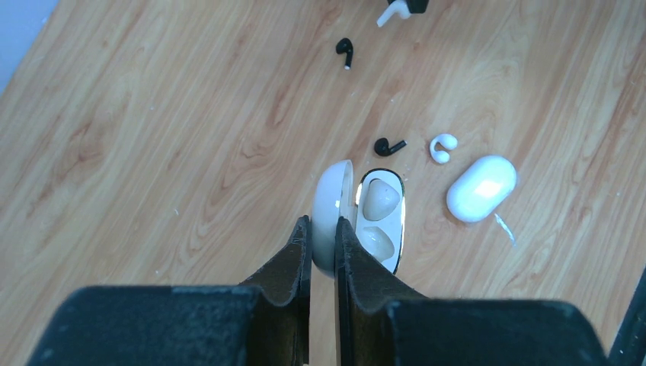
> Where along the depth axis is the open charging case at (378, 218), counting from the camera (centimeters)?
~15.1 cm
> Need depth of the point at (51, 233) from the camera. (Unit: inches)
~14.4 in
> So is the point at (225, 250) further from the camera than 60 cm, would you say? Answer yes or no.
no
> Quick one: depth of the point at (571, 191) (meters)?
~0.294 m
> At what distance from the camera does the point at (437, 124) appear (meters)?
~0.322 m
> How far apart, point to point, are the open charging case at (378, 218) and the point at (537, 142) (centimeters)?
~23.8 cm
